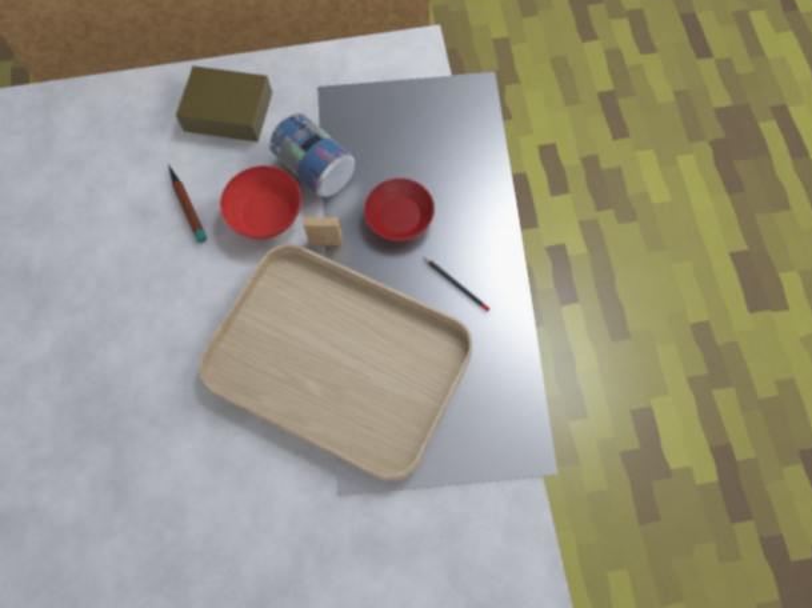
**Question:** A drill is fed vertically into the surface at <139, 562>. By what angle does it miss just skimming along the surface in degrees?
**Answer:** 90

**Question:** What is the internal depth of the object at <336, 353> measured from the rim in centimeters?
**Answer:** 2.4

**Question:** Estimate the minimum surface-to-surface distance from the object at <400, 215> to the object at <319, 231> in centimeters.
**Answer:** 3.8

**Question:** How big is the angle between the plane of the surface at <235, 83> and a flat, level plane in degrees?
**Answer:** 0

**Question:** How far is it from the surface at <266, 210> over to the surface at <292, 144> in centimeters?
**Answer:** 10.6

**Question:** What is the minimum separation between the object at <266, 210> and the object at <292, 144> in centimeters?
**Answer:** 0.9

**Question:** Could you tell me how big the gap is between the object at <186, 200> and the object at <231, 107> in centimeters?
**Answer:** 6.4

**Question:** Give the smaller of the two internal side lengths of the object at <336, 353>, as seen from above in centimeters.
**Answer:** 22.2

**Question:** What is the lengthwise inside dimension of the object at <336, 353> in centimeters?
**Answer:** 31.1

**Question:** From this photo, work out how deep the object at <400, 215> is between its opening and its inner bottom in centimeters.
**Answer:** 2.0

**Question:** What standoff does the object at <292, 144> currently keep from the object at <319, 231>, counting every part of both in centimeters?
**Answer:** 5.2

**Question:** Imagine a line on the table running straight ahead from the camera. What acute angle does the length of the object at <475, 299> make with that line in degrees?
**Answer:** 43

